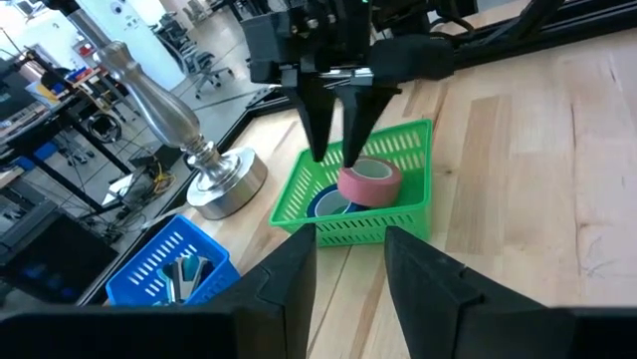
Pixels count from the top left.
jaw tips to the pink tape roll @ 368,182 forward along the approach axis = 17.1 cm.
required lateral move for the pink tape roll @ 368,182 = Right.
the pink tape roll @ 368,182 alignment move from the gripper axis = 3.1 cm right, then 4.2 cm down.
